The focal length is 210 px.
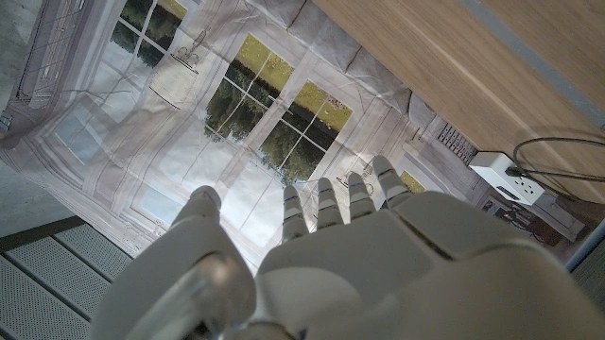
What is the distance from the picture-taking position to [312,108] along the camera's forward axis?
0.559m

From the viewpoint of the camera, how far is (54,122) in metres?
0.636

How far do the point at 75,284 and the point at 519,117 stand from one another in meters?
1.795

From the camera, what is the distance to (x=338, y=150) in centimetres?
53.8

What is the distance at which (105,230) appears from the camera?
0.622 metres

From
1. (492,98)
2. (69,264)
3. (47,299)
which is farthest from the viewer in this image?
(69,264)

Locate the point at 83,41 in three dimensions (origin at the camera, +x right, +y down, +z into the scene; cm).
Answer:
(-63.4, -36.6, 62.2)

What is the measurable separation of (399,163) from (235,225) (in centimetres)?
45.1

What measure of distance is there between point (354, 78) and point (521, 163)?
422 mm

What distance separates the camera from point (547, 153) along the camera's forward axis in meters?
0.408

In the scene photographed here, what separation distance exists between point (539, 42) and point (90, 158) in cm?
95.7

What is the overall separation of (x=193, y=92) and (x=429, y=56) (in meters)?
0.579

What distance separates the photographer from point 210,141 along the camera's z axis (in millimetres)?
555

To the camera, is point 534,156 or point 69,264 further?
point 69,264

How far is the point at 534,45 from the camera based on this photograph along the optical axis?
10.99 inches

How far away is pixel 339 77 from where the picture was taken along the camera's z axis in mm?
558

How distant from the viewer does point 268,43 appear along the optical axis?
1.851 feet

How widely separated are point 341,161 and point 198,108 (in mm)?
413

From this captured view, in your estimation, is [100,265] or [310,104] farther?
[100,265]

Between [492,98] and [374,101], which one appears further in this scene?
[374,101]

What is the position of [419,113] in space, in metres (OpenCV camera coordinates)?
(0.322, -0.152, 0.561)

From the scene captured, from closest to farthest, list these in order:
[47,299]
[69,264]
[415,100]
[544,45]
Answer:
[544,45] → [415,100] → [47,299] → [69,264]

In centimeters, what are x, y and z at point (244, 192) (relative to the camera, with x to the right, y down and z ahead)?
(-13.7, 3.8, 53.3)
